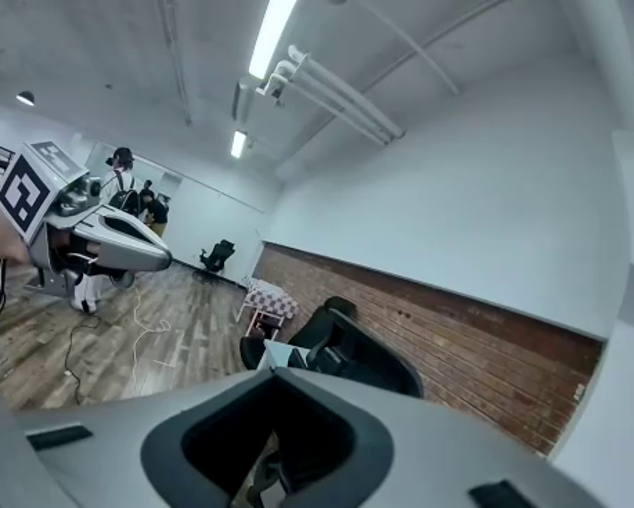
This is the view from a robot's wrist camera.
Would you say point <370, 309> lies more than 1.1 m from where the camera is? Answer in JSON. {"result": true}
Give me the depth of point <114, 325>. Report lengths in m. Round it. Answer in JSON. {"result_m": 1.2}
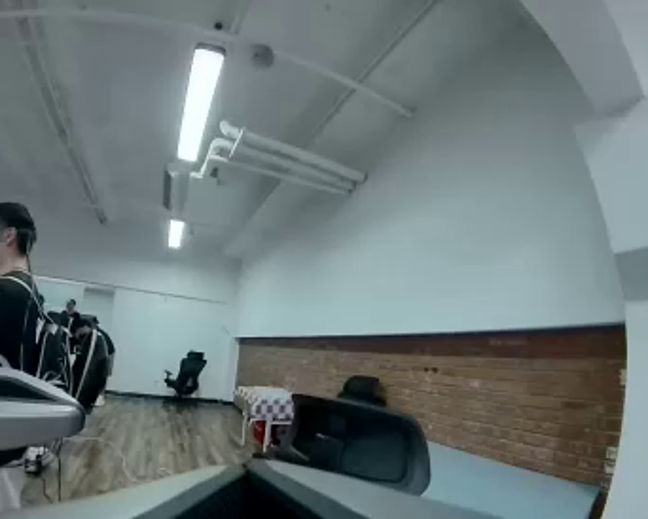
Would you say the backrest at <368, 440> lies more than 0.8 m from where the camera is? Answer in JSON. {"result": false}
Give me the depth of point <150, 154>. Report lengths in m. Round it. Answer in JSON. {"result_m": 2.8}
